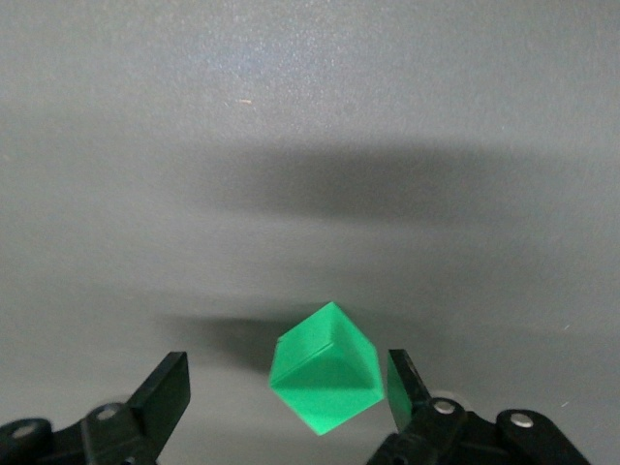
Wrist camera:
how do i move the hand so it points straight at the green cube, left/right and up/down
right by 1.5 cm and up by 1.0 cm
